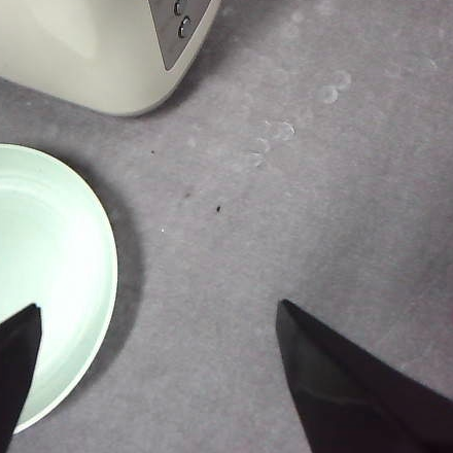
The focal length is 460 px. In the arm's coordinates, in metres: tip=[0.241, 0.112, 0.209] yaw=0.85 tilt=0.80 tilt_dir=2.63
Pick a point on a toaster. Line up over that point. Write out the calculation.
Toaster: pixel (103, 36)
Spot straight below the gripper: (218, 370)
Gap right in the image ≈ -0.047 m
Gap up in the image ≈ 0.165 m
Image right, in the arm's axes = (cos(yaw), sin(yaw)) = (cos(0.85), sin(0.85)) = (0.660, 0.751)
Image up, in the arm's axes = (-sin(yaw), cos(yaw)) = (-0.751, 0.660)
Move = gap right × image right + gap up × image up = -0.047 × (0.660, 0.751) + 0.165 × (-0.751, 0.660) = (-0.155, 0.074) m
Target = tip + move = (0.241, 0.112) + (-0.155, 0.074) = (0.086, 0.186) m
Length of the move = √((-0.155)² + 0.074²) = 0.172 m
Lined up already (within 0.02 m)? 0.172 ≥ 0.02, so no
